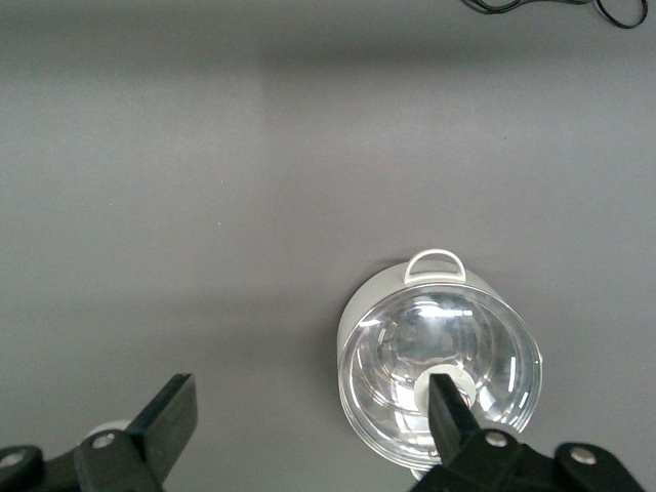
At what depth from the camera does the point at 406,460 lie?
1.578 ft

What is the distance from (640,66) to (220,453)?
0.84 meters

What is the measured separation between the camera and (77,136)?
0.57 metres

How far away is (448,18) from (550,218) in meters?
0.31

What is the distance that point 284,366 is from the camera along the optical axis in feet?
2.01

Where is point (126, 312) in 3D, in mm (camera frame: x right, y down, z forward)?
(-313, 99, 605)

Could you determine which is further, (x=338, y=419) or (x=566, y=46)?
(x=338, y=419)

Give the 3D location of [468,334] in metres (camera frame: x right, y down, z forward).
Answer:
(0.196, 0.124, 0.562)

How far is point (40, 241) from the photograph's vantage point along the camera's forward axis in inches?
23.28

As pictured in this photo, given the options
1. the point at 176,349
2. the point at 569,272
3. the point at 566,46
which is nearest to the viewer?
the point at 566,46

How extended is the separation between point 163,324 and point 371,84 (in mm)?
468

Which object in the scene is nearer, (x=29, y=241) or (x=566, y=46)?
(x=566, y=46)

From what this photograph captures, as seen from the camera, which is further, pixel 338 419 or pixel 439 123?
pixel 338 419

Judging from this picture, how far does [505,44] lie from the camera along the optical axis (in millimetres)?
530

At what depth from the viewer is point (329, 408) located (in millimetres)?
621

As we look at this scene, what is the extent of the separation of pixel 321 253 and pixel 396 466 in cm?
36.8

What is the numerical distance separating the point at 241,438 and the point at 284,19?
628 mm

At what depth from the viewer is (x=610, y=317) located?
0.58m

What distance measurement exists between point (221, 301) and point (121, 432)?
49.7cm

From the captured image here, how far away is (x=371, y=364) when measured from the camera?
552 millimetres

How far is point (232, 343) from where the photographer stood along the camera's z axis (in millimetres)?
608

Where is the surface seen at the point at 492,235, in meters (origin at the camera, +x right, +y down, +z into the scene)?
(0.233, -0.018, 0.570)

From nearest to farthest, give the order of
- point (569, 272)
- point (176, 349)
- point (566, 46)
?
point (566, 46) < point (569, 272) < point (176, 349)
